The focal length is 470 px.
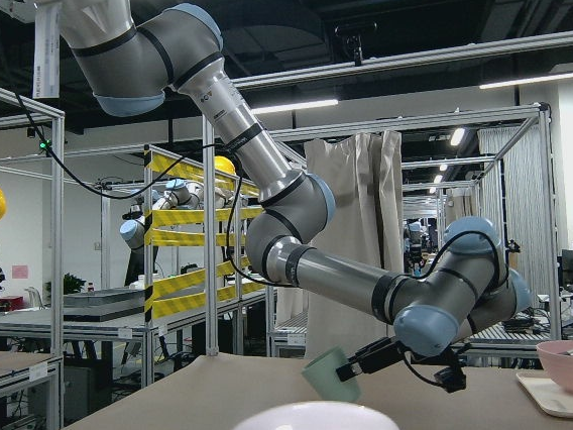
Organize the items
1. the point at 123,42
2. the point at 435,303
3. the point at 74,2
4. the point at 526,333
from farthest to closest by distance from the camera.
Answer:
the point at 526,333
the point at 123,42
the point at 74,2
the point at 435,303

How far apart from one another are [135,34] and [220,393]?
0.828 m

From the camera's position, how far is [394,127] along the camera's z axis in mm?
2038

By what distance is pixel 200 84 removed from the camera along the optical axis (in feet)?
2.764

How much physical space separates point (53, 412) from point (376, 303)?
1516 millimetres

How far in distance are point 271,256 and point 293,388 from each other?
0.536m

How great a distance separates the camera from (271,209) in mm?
836

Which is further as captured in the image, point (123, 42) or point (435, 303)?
point (123, 42)

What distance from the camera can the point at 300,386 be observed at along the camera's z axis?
1.186 metres

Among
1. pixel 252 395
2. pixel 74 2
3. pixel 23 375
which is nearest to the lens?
pixel 74 2

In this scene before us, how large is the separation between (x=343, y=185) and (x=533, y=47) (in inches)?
36.86

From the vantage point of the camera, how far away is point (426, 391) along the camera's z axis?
44.10 inches

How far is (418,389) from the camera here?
1.139 metres

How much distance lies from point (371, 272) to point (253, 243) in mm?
234

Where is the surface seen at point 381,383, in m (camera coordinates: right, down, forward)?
(0.244, 0.430, 1.193)

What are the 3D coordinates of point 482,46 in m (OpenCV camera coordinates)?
(0.559, -0.479, 1.346)

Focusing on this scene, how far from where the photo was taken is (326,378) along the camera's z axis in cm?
59.2

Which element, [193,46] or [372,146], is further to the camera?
[372,146]

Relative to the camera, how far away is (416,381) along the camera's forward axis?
1207mm

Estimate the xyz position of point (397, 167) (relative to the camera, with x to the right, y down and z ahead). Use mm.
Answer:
(471, -202, 1984)

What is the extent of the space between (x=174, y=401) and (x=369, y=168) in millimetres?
1290

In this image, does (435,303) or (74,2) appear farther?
(74,2)

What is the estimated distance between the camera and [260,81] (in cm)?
154.1
